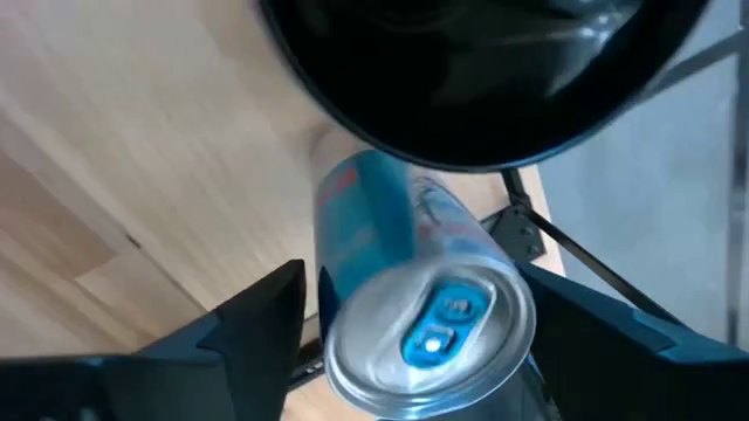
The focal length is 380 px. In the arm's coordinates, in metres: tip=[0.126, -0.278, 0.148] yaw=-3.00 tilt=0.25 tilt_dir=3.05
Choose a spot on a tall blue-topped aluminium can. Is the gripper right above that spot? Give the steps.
Tall blue-topped aluminium can: pixel (427, 310)
Where the gripper would land: (418, 275)
Offset right in the picture ≈ -0.007 m, ignoring height (the point only appears right of the landing spot because of the viewpoint)
Offset up in the picture ≈ 0.009 m, ignoring height (the point only appears below the landing spot because of the viewpoint)
Picture right, in the arm's axes = (cos(yaw), sin(yaw)) = (cos(-3.00), sin(-3.00)) = (-0.990, -0.141)
Picture up, in the arm's axes = (-sin(yaw), cos(yaw)) = (0.141, -0.990)
Move = offset right × picture right + offset up × picture up = -0.007 × (-0.990, -0.141) + 0.009 × (0.141, -0.990) = (0.008, -0.008) m
Goal = tip + move = (0.126, -0.278) + (0.008, -0.008) = (0.134, -0.286) m
Distance to move = √(0.008² + (-0.008)²) = 0.011 m
Lined up (within 0.02 m)? 0.011 < 0.02, so yes
